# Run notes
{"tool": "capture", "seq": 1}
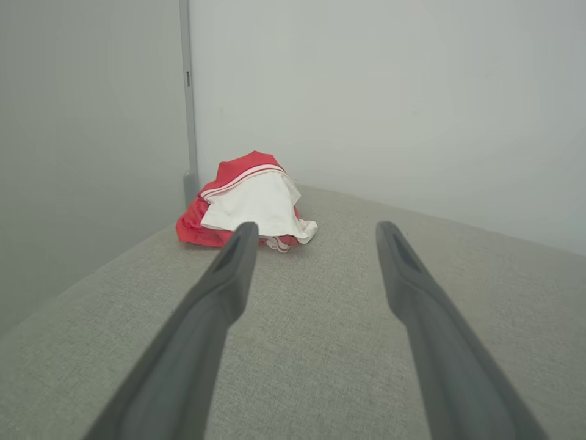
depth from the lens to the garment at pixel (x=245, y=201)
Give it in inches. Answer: 15.0
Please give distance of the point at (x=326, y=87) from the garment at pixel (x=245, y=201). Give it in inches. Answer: 16.7
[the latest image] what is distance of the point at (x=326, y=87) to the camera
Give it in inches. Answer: 26.3
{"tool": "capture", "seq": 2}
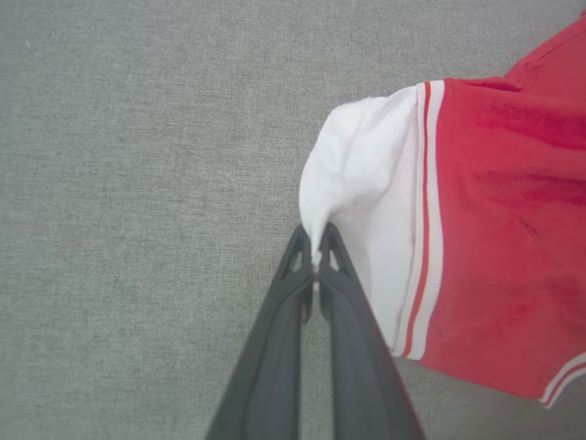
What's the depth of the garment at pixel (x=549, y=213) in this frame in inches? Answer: 6.7
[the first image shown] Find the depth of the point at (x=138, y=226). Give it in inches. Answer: 32.4
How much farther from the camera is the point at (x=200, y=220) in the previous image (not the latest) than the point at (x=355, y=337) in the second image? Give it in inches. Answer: 12.8
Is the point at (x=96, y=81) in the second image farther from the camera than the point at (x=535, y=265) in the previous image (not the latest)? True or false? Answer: False.
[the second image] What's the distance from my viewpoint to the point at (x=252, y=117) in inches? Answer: 7.4
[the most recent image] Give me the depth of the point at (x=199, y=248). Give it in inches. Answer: 6.7
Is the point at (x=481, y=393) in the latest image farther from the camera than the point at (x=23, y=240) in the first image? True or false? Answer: False.
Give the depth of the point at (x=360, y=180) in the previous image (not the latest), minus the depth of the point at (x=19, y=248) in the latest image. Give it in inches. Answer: 21.7
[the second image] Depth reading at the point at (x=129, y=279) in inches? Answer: 6.6
